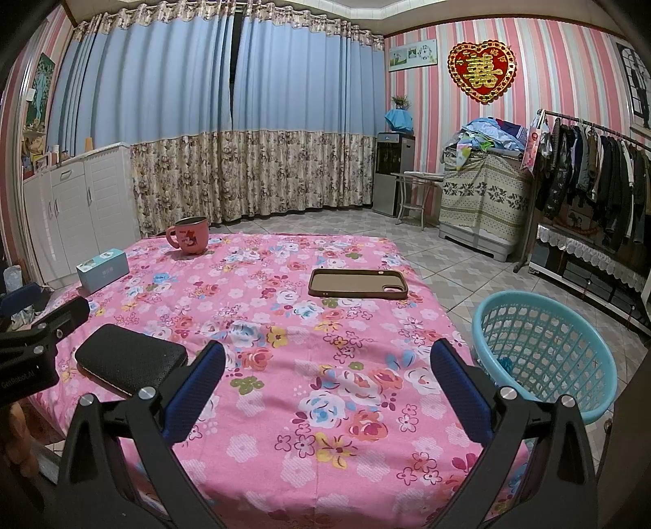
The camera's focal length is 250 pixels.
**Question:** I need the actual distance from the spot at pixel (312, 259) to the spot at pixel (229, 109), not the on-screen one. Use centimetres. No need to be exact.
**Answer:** 225cm

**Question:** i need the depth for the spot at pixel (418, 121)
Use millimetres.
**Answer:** 2494mm

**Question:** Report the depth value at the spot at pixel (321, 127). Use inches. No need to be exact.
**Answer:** 99in

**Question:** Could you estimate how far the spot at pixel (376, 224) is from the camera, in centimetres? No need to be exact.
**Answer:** 250cm

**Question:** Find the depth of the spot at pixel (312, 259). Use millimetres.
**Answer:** 478mm

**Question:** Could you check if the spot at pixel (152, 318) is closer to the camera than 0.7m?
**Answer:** yes

